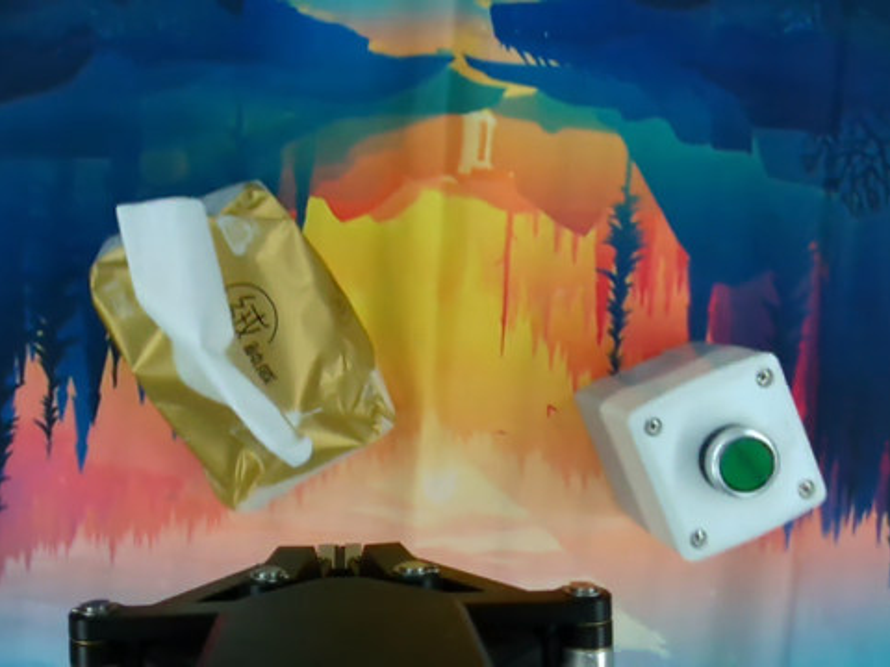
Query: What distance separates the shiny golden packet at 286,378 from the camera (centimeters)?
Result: 35.6 cm, roughly.
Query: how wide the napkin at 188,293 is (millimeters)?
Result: Close to 97 mm.
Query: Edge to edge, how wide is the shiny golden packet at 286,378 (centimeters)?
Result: I'd estimate 9.7 cm.
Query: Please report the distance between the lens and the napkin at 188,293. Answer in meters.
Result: Somewhere near 0.326 m.
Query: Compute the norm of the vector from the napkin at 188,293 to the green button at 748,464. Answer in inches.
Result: Somewhere around 9.4 in.
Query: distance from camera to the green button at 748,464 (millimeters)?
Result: Around 347 mm.
